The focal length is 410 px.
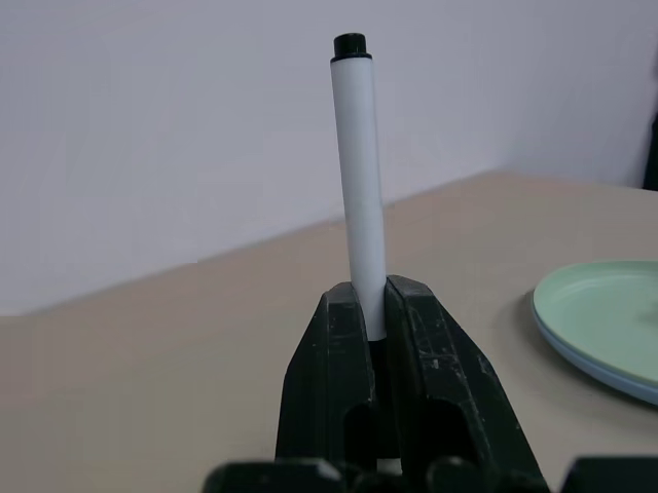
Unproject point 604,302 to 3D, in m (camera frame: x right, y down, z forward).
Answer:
(0.240, 0.048, 0.348)

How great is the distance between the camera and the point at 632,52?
88.6 centimetres

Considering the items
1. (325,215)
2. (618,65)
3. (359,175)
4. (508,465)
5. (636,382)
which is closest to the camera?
(508,465)

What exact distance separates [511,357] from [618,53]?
0.906 metres

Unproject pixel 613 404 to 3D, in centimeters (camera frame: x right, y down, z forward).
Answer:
(18.2, 10.0, 25.5)

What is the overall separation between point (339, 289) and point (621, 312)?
13.58 inches

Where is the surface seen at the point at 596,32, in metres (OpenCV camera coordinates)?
(0.554, -0.446, 0.825)

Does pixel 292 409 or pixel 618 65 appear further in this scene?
pixel 618 65

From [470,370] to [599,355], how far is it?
0.251 m

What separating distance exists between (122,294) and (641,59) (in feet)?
3.766

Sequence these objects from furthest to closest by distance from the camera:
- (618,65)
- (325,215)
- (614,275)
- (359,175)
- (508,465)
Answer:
(618,65)
(325,215)
(614,275)
(359,175)
(508,465)

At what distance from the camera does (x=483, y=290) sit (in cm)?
39.9

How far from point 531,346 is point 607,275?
0.135 metres

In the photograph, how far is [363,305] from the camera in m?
0.091

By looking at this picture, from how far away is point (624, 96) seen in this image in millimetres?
918

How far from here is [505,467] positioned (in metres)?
0.055

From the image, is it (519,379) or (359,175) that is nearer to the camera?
(359,175)

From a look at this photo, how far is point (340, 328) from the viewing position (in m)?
0.073

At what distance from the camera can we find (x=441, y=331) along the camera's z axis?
0.071 meters

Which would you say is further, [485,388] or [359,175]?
[359,175]

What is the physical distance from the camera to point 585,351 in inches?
10.49

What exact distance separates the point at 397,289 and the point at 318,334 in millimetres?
22

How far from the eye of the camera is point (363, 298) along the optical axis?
0.091 m
